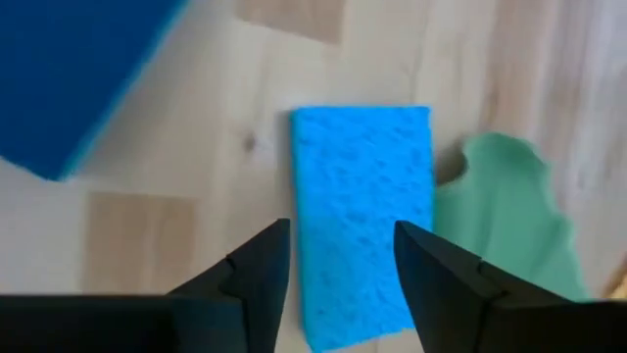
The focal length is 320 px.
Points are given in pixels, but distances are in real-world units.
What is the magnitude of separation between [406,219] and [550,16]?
0.495 ft

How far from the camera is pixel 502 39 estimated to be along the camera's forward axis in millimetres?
170

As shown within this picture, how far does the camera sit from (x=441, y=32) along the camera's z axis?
157 mm

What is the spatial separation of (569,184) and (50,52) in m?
0.267

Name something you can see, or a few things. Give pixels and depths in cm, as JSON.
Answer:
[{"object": "light-blue sponge", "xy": [364, 221], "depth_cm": 13.5}, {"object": "green cloth", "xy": [505, 226], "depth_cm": 18.1}]

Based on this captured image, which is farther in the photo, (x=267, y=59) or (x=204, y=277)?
(x=267, y=59)

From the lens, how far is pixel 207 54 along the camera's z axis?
12.2 cm

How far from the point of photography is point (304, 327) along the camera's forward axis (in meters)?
0.133

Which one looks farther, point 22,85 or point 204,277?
point 22,85

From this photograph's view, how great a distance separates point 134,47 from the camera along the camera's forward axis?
0.105 metres

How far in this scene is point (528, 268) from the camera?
0.629ft

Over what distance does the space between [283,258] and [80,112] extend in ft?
0.261

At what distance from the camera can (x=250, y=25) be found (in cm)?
12.6

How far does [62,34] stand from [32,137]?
0.032m

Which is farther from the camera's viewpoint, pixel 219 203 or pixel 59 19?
pixel 219 203

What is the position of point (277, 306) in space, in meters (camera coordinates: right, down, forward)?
(-0.010, 0.035, 0.086)

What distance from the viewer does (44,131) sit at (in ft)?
0.317

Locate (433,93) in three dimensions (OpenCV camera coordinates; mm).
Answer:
(60, -42, 159)
